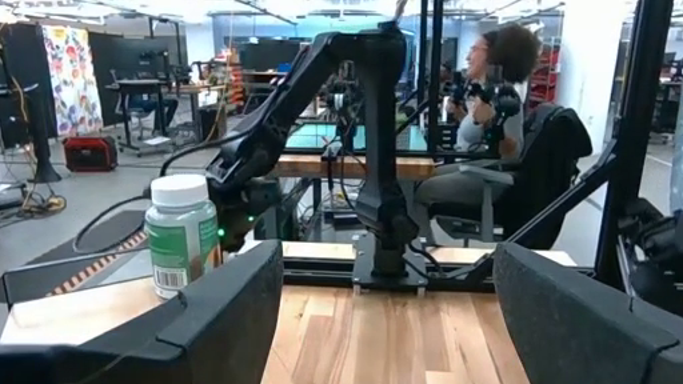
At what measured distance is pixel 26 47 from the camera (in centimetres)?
388.6

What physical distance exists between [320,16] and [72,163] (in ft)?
10.863

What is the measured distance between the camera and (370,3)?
515.2cm

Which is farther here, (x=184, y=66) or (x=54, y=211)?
(x=184, y=66)

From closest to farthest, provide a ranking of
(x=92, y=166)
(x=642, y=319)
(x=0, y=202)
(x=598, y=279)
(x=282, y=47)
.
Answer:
(x=642, y=319), (x=598, y=279), (x=0, y=202), (x=92, y=166), (x=282, y=47)

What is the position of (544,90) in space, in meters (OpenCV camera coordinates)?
(2.388, -1.199, 4.944)

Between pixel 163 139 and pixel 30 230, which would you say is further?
pixel 163 139

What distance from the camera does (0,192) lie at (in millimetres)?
3634

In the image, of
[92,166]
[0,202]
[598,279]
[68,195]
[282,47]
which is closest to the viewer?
[598,279]

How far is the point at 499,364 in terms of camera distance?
21.84 inches

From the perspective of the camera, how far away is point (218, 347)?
6.8 centimetres

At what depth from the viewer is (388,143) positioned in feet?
2.061

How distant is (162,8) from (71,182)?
234.6 cm

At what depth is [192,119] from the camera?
5.802 m

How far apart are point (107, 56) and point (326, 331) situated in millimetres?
5900

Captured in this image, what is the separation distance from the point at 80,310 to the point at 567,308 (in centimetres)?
46.7

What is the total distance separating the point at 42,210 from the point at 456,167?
352.1 centimetres

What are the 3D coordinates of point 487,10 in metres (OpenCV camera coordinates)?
(1.704, -2.123, 4.925)

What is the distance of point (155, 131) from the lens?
18.574ft

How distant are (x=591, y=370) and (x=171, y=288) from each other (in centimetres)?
41.3

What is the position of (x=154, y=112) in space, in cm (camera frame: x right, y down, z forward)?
(-241.1, -102.6, 563.1)

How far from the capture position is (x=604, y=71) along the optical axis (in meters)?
4.349

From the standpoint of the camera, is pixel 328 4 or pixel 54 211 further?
pixel 328 4
